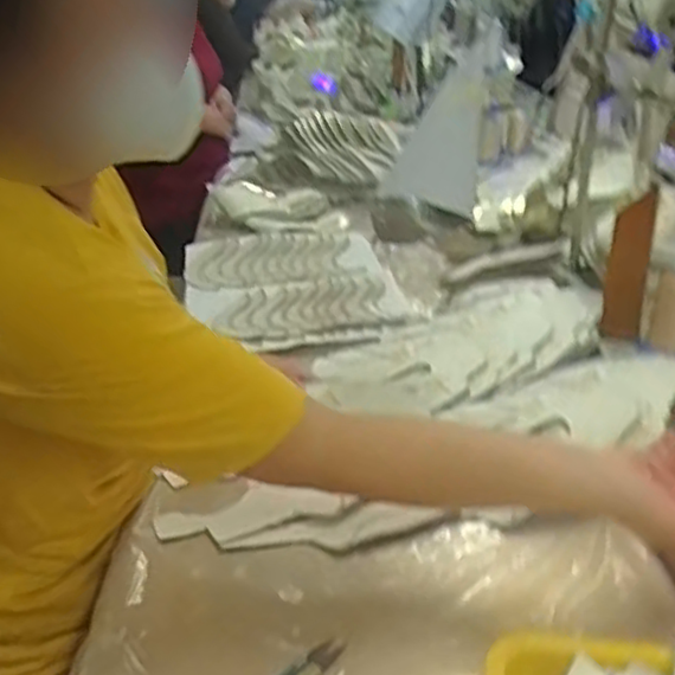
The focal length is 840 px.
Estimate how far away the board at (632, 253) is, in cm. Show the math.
Opposite edges: (652, 184), (630, 341)
Real span ≈ 18.4 cm
Span in pixels = √((652 − 630)² + (341 − 184)²) = 159 px
Depth = focal length × real span / span in pixels = 840 × 18.4 / 159 = 97.2 cm
